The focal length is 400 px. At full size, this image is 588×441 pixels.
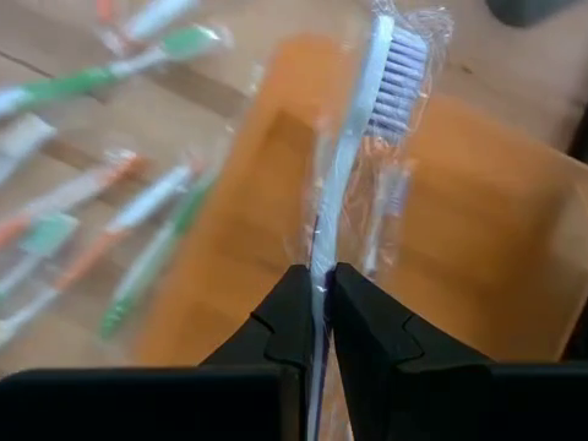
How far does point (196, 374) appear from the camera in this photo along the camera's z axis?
3.5 centimetres

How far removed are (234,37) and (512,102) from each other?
182 mm

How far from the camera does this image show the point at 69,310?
240 mm

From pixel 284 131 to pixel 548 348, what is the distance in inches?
7.78

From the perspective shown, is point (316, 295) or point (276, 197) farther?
point (276, 197)

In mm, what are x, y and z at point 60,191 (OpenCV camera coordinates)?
(-141, -17, 239)

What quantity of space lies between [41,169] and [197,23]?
0.432 ft

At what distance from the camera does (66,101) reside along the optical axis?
24.2 centimetres

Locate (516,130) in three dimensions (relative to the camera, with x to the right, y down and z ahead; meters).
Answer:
(0.142, -0.058, 0.255)

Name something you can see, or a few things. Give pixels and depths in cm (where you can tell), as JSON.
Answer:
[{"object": "wrapped toothbrush", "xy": [360, 146]}, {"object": "orange tray", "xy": [513, 256], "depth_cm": 25.2}]

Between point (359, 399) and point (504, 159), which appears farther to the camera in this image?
point (504, 159)

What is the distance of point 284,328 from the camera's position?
0.228 feet

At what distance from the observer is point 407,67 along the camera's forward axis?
10.7 centimetres

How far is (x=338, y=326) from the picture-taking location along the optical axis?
0.091 meters

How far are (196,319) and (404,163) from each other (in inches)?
6.23

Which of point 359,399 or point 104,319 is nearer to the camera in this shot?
point 359,399

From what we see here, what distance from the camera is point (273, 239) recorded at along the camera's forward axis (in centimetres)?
24.4

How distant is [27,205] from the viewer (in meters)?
0.238
